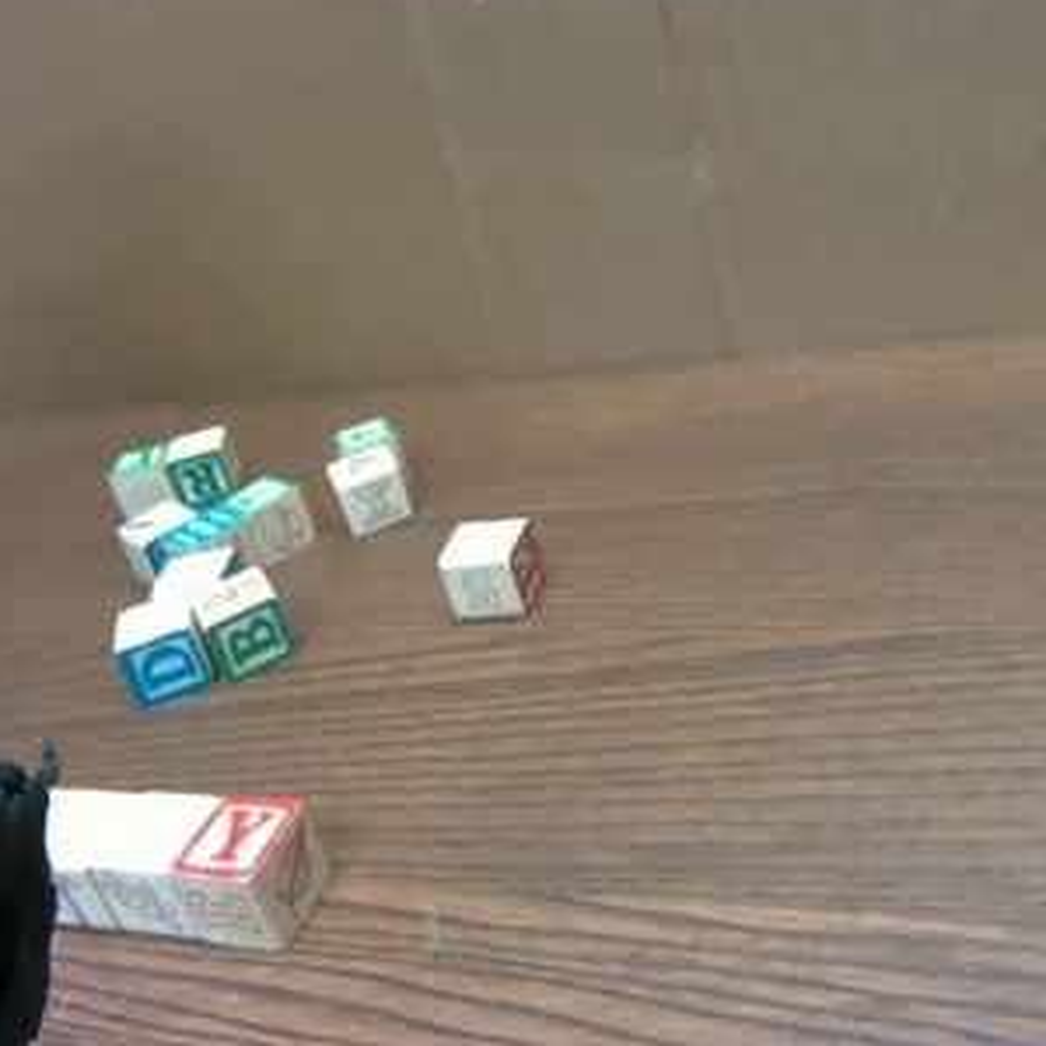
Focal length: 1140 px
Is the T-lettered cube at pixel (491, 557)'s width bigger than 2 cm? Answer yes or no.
yes
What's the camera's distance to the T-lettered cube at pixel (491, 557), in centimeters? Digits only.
45.4
